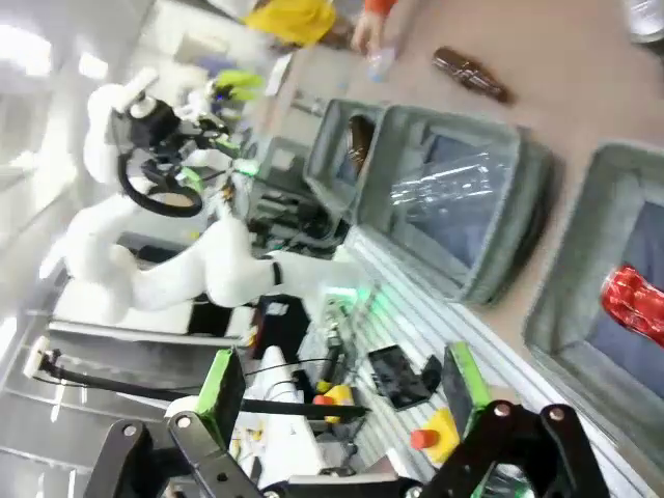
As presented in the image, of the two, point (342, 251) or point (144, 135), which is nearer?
point (144, 135)

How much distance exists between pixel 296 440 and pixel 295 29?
2264mm

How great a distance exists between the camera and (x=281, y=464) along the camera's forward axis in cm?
93.7

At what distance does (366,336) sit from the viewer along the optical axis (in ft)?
3.051

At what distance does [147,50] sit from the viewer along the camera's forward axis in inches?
176.22

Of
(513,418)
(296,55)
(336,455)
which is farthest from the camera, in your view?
(296,55)

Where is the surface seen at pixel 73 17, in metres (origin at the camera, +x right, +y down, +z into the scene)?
(-2.245, -2.072, 2.209)

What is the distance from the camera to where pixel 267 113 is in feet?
7.927

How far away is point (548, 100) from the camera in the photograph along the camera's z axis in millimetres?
420

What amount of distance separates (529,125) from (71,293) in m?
4.069

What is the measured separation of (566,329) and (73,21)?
380.4 centimetres

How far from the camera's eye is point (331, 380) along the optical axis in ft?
3.266

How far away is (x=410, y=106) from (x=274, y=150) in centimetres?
179.5

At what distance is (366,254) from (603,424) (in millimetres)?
787

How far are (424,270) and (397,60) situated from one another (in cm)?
56.2

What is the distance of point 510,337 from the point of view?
421mm

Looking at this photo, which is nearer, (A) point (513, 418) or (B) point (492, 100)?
(A) point (513, 418)

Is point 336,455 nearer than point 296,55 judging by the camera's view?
Yes

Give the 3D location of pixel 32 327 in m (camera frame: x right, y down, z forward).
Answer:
(-2.928, 0.687, 2.805)

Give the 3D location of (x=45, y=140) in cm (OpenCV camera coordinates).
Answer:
(-260.5, -105.3, 259.2)

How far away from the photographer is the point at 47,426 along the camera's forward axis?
239.8 cm

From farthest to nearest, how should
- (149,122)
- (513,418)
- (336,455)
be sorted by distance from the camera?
(336,455), (149,122), (513,418)

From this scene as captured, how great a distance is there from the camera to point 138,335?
3243mm
